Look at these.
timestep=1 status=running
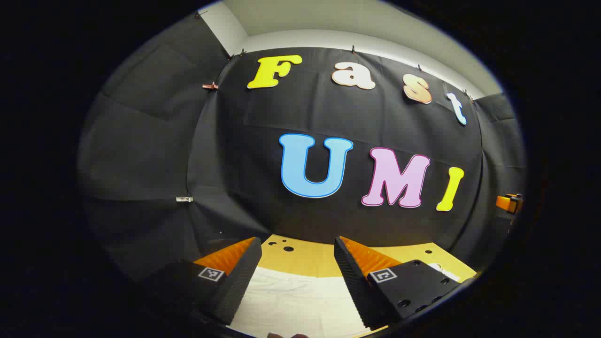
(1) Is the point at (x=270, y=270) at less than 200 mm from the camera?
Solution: No.
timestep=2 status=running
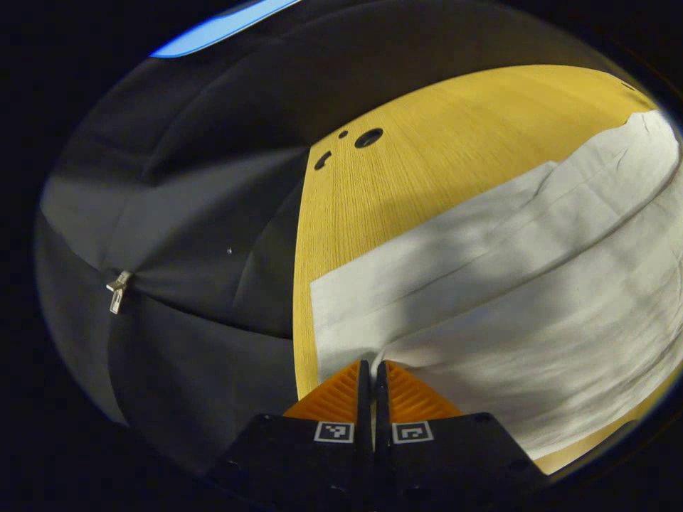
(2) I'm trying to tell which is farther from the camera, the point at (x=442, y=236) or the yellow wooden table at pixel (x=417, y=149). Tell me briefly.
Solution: The yellow wooden table at pixel (x=417, y=149), I'd say.
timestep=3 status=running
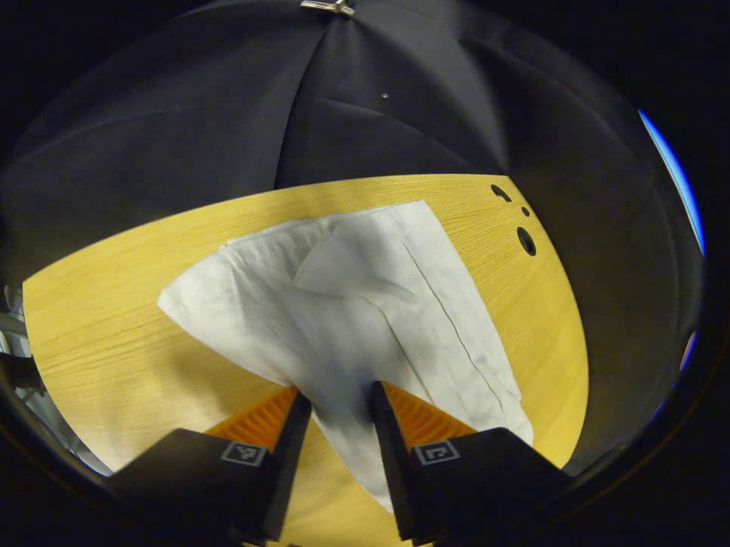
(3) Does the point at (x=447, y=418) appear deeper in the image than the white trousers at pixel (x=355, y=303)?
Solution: No.
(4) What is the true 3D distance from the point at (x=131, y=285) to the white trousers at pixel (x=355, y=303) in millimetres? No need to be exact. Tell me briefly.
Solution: ~151 mm
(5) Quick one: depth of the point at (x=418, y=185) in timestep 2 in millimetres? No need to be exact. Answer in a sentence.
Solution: I'd estimate 210 mm.
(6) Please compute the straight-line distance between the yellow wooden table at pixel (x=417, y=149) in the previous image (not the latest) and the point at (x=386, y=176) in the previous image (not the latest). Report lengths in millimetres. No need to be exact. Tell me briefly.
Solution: ~58 mm
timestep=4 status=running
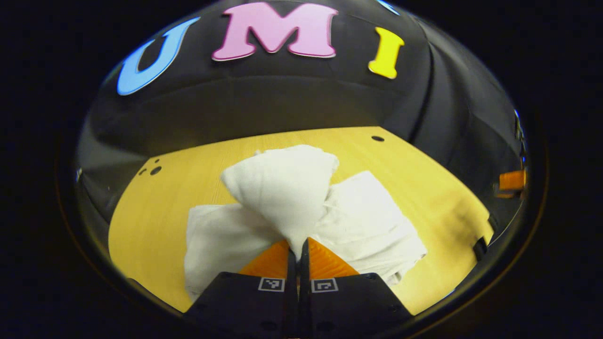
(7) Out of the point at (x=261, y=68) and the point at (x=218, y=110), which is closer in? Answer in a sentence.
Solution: The point at (x=261, y=68) is nearer.
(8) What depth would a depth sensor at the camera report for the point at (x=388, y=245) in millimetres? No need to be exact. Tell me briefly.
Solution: Depth: 154 mm.
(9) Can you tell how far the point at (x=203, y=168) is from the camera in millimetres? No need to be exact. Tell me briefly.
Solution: Maybe 371 mm.
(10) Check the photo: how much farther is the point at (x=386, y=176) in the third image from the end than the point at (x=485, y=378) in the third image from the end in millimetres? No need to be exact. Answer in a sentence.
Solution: The point at (x=386, y=176) in the third image from the end sits 156 mm further back.
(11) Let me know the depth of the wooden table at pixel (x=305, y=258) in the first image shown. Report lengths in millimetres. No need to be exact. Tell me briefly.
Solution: Roughly 621 mm from the viewpoint.
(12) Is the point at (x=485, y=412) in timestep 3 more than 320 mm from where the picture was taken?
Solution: No.
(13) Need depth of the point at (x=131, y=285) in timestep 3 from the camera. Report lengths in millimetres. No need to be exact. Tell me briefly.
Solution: 100 mm from the camera.
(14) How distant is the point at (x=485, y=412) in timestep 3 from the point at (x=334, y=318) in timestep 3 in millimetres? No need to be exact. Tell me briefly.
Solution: approx 167 mm
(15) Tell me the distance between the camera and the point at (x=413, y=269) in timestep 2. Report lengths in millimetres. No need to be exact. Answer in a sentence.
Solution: It's about 160 mm away.
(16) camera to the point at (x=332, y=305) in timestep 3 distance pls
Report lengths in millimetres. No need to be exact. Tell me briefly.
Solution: Approximately 147 mm.
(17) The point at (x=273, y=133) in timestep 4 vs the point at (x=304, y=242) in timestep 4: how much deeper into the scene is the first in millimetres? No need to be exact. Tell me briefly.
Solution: 400 mm more distance.
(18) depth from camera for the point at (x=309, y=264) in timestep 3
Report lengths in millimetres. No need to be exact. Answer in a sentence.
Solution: The camera is 149 mm from the point at (x=309, y=264) in timestep 3.
